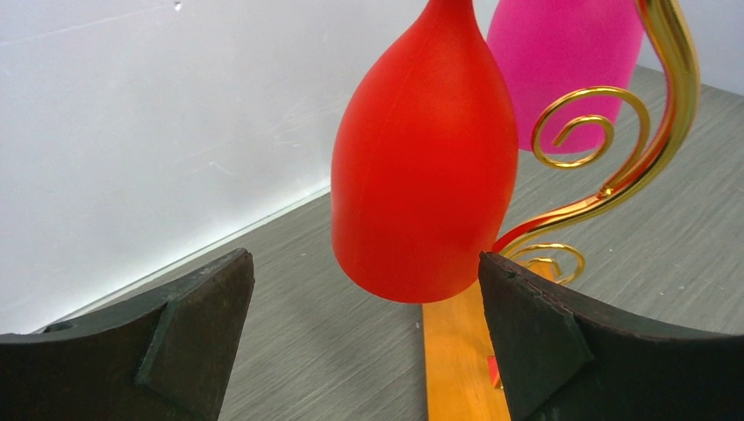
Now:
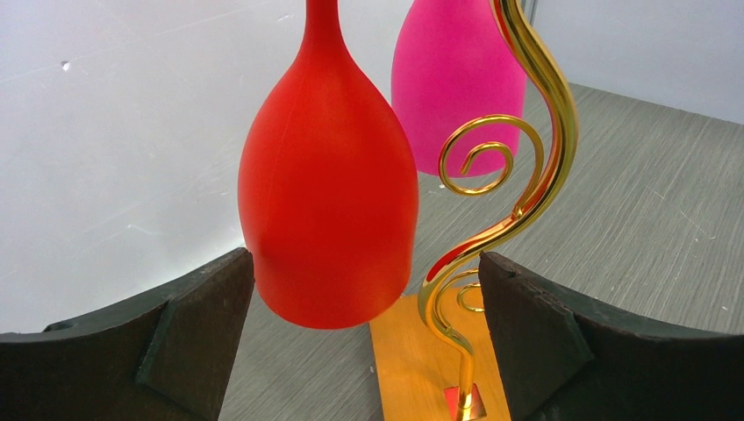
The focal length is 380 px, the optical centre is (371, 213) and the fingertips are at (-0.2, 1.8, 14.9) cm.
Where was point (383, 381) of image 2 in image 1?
[429, 339]
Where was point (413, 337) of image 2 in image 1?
[462, 302]
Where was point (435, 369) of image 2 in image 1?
[480, 336]
